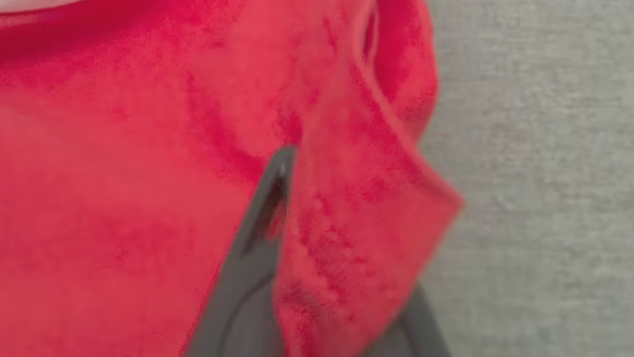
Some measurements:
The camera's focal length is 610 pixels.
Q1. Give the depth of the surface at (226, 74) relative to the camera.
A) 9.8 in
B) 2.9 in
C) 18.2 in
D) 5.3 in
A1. D)

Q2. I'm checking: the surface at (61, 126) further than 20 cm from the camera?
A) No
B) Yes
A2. A)

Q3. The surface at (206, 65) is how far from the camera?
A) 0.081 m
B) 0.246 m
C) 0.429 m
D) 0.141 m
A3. D)

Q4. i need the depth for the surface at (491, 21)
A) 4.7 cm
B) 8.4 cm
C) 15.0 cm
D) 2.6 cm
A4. C)

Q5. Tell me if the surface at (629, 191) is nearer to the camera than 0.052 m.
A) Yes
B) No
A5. B)

